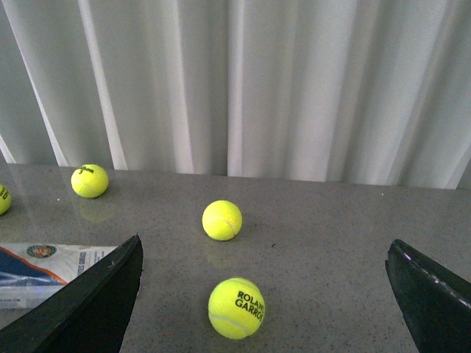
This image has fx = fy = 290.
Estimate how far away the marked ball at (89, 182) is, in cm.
58.9
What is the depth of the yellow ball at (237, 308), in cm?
34.1
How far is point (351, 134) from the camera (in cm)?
67.5
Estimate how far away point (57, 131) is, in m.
0.668
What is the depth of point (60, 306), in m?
0.067
